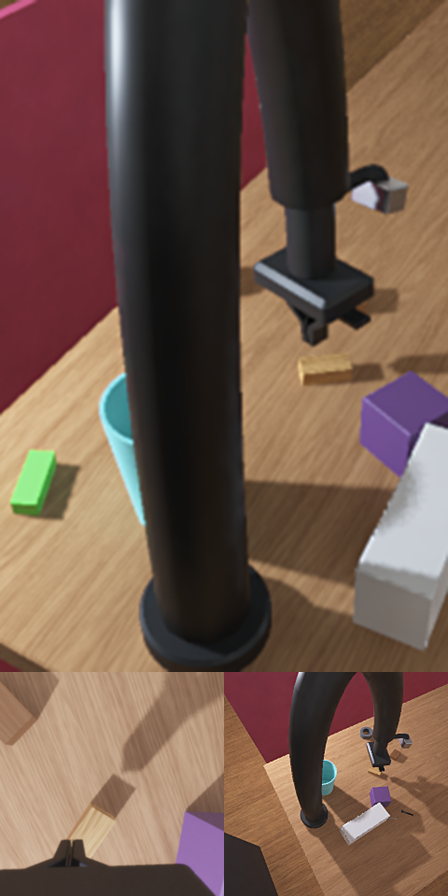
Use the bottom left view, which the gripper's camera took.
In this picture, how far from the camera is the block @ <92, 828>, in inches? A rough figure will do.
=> 5 in, roughly.
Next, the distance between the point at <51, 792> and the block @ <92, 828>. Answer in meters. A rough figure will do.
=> approx 0.04 m
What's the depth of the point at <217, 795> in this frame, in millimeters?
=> I'd say 168 mm.
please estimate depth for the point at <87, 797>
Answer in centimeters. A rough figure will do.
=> About 15 cm from the camera.
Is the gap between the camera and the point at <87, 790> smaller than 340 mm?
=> yes
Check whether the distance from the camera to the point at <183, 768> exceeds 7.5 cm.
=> yes
